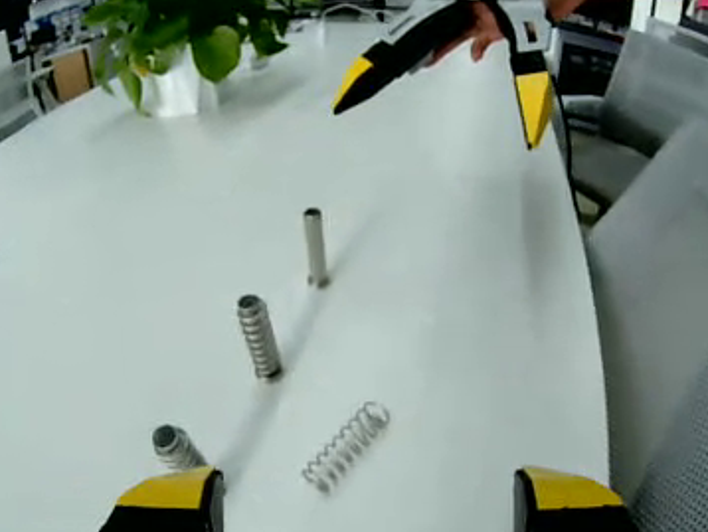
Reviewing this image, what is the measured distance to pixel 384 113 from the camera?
57.4 cm

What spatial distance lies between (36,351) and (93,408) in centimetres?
8.9

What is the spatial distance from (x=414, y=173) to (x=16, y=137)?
95.8 cm

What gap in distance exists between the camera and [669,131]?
1159 mm

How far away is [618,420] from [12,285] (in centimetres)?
51.6

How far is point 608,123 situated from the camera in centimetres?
133.9

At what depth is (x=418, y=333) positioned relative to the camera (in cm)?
25.7

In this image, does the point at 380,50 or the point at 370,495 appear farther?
the point at 380,50

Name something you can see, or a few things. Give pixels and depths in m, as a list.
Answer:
- loose spring [347, 443]: 0.199 m
- bare pin [317, 246]: 0.271 m

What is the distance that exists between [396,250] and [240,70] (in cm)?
76.9

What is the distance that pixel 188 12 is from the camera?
48.0cm

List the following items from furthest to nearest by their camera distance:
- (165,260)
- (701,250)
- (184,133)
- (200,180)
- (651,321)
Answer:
(184,133), (200,180), (165,260), (651,321), (701,250)

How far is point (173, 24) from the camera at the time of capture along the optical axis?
1.568 feet

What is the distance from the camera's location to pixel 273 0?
589mm

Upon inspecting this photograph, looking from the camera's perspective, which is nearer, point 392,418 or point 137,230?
point 392,418

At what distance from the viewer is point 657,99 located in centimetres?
116.2

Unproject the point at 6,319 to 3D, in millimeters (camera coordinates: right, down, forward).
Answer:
(-303, 40, 270)

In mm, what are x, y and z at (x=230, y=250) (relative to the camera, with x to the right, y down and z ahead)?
(-100, -14, 329)
